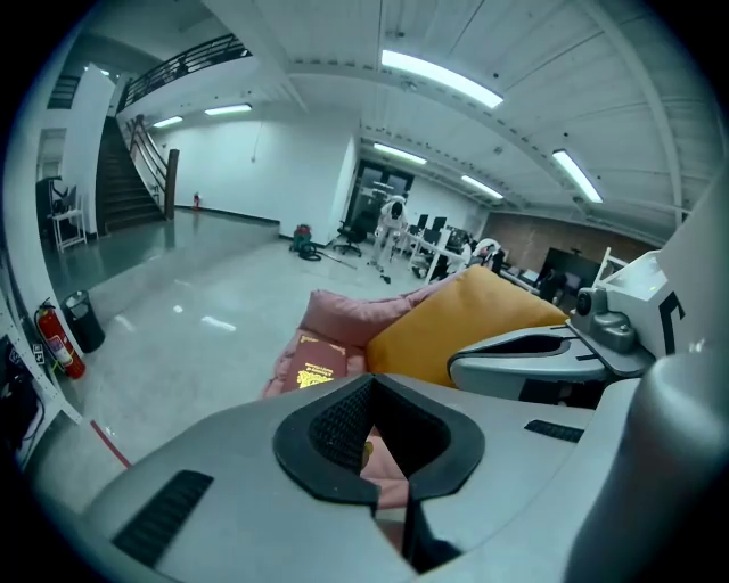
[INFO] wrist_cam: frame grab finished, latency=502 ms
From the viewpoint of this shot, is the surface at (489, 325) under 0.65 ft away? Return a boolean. False
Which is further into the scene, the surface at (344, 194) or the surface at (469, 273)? The surface at (344, 194) sits farther back.
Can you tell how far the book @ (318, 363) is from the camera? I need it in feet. Its depth is about 1.5 ft.
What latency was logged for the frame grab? The logged latency was 502 ms.
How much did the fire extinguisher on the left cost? Can't tell from the photo.
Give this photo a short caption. Wrist-camera view of a large workspace
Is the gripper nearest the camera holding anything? No, it doesn't appear to be holding anything.
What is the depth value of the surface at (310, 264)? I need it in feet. It's roughly 8.0 ft from the lens.
